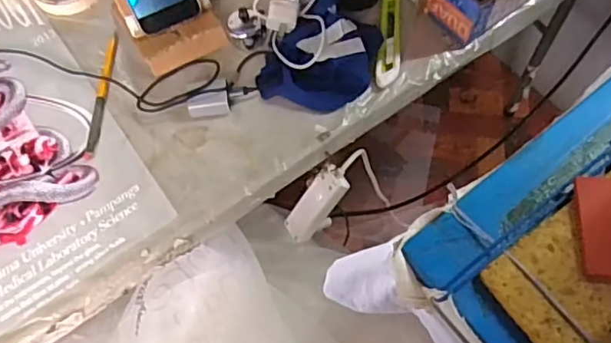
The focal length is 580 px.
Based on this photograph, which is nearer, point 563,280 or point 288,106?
point 563,280

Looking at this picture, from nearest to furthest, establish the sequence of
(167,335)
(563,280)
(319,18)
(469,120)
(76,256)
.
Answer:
(563,280) < (76,256) < (319,18) < (167,335) < (469,120)

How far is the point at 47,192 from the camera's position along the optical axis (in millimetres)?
680

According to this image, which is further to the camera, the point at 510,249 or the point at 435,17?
the point at 435,17

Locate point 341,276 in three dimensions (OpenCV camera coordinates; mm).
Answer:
(34, 100, 554)

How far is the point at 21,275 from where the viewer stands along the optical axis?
63.4 cm

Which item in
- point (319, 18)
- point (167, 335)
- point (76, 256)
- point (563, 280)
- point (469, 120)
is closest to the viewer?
point (563, 280)

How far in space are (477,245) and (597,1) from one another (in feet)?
3.22

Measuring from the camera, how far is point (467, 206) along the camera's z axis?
1.477 ft

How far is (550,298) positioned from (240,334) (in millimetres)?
499

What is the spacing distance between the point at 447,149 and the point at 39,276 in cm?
113.4

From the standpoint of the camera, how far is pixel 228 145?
693 mm

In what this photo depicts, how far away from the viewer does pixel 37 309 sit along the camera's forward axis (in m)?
0.61

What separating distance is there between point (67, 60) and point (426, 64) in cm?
46.1

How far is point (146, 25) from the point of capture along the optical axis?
0.71m

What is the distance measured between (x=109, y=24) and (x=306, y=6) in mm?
262

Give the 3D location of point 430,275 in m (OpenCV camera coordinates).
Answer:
(0.092, 0.077, 0.430)

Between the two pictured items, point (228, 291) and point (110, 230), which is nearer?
point (110, 230)

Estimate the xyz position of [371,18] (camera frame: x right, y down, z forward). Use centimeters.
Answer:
(8.8, -20.2, 77.0)

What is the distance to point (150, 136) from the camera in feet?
2.32

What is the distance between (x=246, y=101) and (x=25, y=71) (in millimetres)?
294

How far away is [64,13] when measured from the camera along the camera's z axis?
79.1cm

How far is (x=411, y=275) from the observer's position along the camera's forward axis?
43.5cm
